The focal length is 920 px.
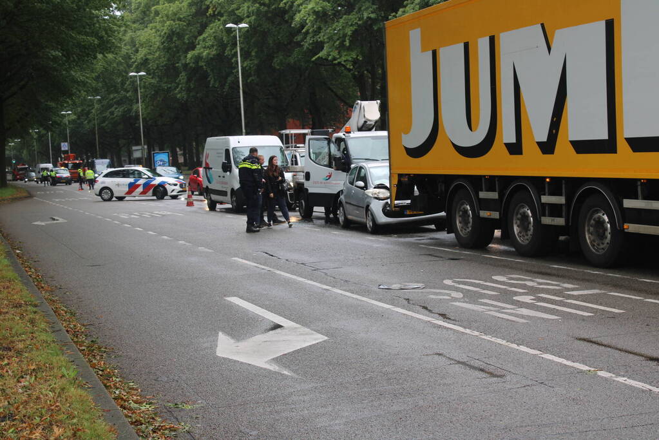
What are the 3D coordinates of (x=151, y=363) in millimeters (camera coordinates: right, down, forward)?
(-1447, 1160, 7434)

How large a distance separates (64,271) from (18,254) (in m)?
2.92

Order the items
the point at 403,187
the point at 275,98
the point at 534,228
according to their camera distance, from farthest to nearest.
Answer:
1. the point at 275,98
2. the point at 403,187
3. the point at 534,228

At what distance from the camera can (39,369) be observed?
643 cm

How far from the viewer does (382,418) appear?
554 centimetres

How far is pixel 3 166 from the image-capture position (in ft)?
191

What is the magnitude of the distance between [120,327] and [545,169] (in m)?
6.60

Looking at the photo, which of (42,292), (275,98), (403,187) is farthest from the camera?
(275,98)

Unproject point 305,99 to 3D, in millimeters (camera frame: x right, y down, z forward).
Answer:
(-1441, -7091, 53969)

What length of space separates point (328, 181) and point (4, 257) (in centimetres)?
996

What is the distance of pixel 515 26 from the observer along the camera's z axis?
44.2ft

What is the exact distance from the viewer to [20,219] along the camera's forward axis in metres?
29.1

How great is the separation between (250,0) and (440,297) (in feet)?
137

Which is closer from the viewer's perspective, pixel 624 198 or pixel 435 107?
pixel 624 198

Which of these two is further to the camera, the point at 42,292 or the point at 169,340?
the point at 42,292

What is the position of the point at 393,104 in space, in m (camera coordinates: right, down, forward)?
(1.23, -2.21, 17.50)

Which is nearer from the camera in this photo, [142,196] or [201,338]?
[201,338]

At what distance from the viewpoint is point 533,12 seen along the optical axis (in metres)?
13.0

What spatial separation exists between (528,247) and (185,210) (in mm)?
19621

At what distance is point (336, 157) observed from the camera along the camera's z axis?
21594mm

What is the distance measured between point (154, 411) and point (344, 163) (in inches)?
628

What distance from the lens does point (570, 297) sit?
9.90m

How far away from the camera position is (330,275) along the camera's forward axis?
493 inches
